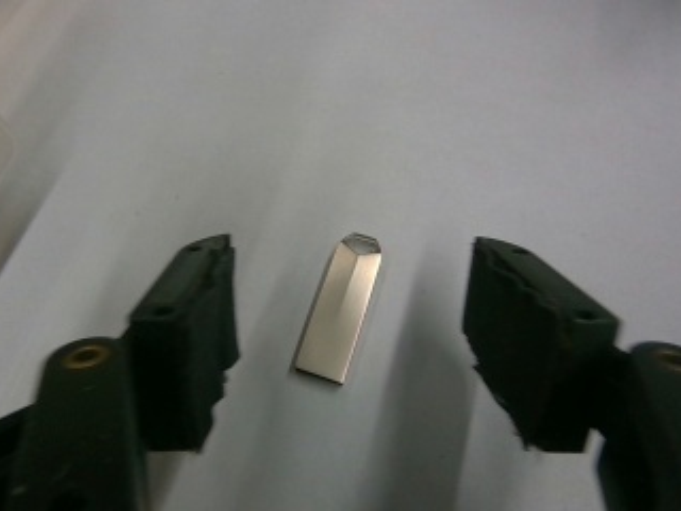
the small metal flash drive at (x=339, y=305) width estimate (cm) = 1.3
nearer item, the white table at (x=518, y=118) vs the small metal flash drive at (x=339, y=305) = small metal flash drive
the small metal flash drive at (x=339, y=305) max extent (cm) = 3.9
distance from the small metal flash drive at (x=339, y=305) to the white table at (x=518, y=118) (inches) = 3.3
